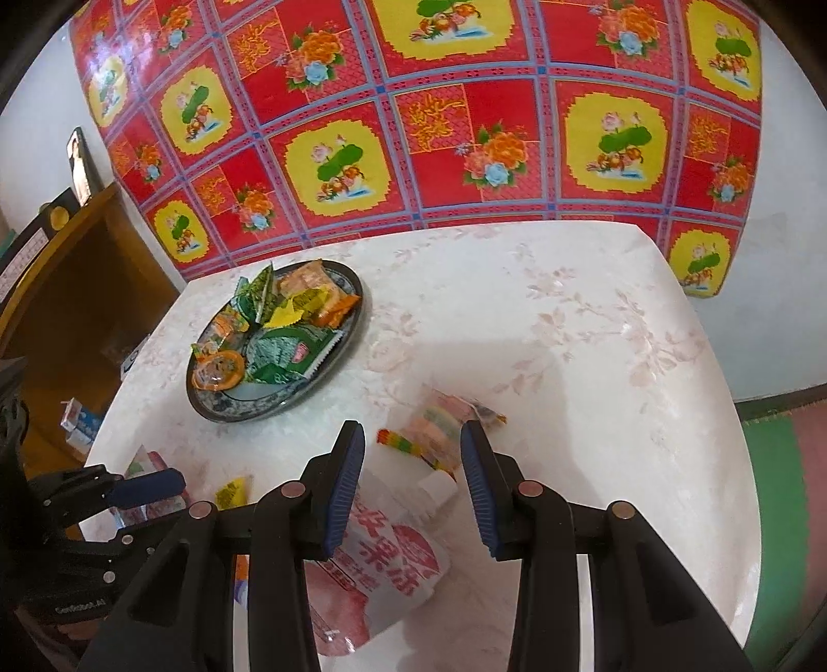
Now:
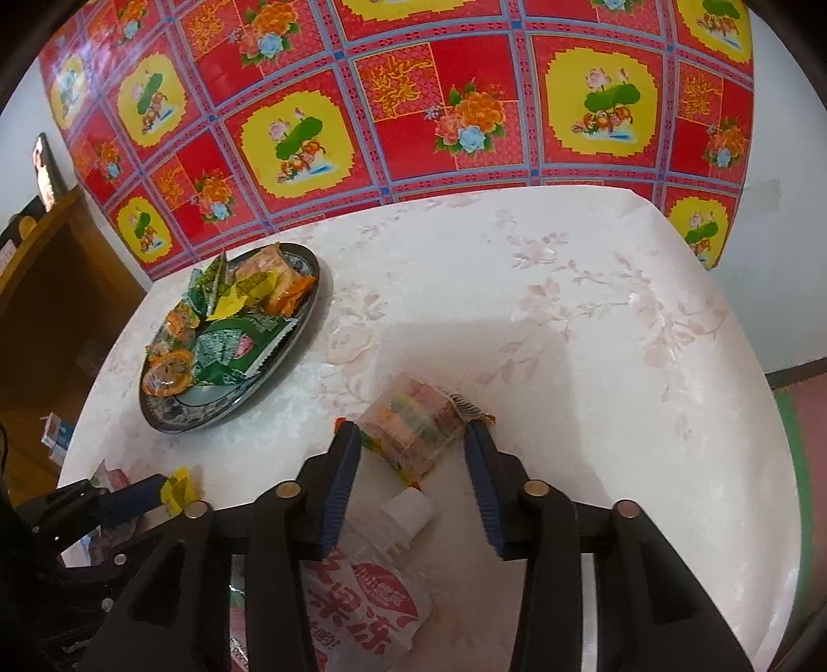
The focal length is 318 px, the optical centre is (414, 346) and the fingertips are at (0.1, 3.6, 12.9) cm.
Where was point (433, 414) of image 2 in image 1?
[459, 418]
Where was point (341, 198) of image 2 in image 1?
[376, 220]
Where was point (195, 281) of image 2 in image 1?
[242, 289]
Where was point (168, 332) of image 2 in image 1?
[216, 333]
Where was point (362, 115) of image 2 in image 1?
[399, 146]
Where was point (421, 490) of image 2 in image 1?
[451, 474]
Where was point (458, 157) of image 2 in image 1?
[483, 190]
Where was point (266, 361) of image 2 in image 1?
[320, 366]
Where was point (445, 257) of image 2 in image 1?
[470, 285]
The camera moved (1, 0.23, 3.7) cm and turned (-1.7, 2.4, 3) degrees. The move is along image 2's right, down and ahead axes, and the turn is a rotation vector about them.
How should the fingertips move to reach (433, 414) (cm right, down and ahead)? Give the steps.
In image 1: (459, 418)
Lens distortion: small
With the camera's turn undone = (459, 418) rotated by (1.7, -2.4, -3) degrees = (449, 406)
Disparity in x = 449 - 433 = 16 px
Pixels from centre = 449 - 414 = 35 px
Depth = (focal length * move right - pixels from centre * move ahead) / disparity = (318 * 1 - 35 * 3.7) / 16 = (318 - 129.5) / 16 = 188.5 / 16 = 11.8 cm
Right of the camera = (x - centre x) * depth / focal length = (433 - 414) * 11.8 / 318 = 0.7 cm
Down from the camera = (y - centre y) * depth / focal length = (414 - 346) * 11.8 / 318 = 2.5 cm
Offset = (right, down, depth) - fingertips = (0.7, 2.5, 11.8) - (0.1, 3.6, 12.9) = (0.6, -1.1, -1.1) cm
Would closing now pinch that exact spot? maybe
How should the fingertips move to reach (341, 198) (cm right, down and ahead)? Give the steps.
In image 1: (376, 220)
Lens distortion: too large to triangulate
Depth ≈ 29.6 cm
Right of the camera ≈ -7.5 cm
Down from the camera ≈ -15.2 cm
Offset = (right, down, depth) - fingertips = (-7.5, -15.2, 29.6) - (0.1, 3.6, 12.9) = (-7.6, -18.8, 16.7) cm
Would closing now pinch that exact spot? no
